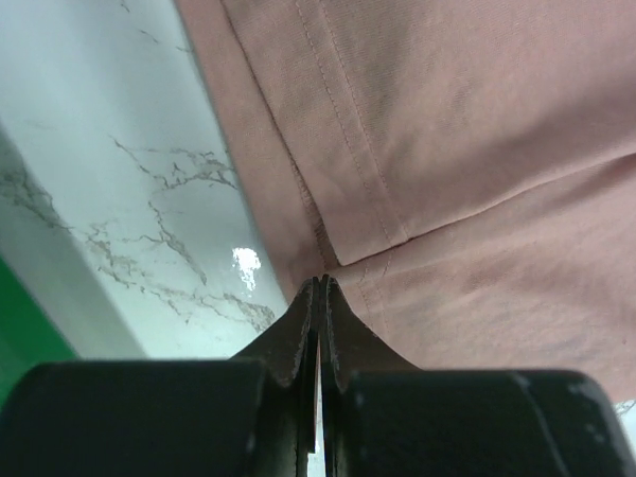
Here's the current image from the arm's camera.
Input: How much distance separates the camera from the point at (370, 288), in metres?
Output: about 0.167 m
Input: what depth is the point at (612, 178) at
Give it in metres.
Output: about 0.162 m
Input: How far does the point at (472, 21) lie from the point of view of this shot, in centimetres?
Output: about 13.0 cm
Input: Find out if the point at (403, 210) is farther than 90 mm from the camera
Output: yes
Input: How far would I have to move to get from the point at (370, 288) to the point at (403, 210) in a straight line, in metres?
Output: about 0.035 m
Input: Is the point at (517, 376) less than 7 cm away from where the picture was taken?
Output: yes
